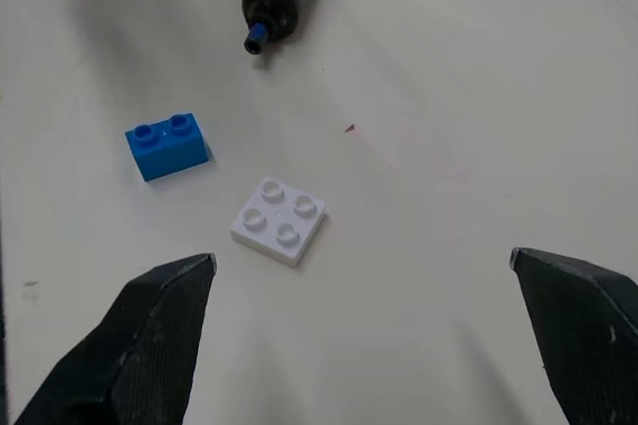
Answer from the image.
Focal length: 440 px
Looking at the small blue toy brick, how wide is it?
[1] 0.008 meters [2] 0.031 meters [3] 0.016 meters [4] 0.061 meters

2

